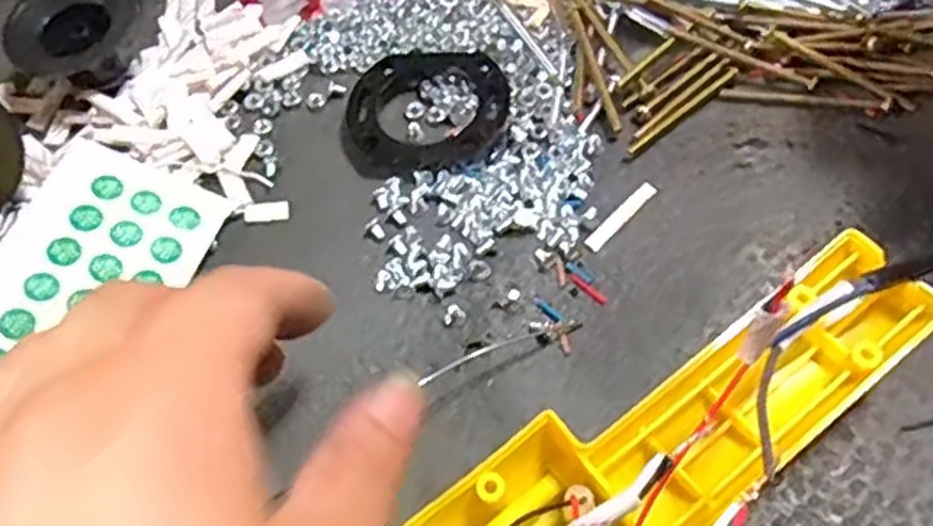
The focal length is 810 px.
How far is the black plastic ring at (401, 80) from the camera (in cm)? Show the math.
Edges: (344, 112), (509, 112)
Actual span ≈ 5.9 cm
Span in the image = 509 − 344 = 165 px
Depth = focal length × actual span ÷ span in the image = 810 × 5.9 ÷ 165 = 29.0 cm
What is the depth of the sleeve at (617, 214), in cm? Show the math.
Edges: (652, 184), (588, 248)
Actual span ≈ 2.9 cm
Span in the image = √((652 − 588)² + (248 − 184)²) = 91 px
Depth = focal length × actual span ÷ span in the image = 810 × 2.9 ÷ 91 = 25.8 cm
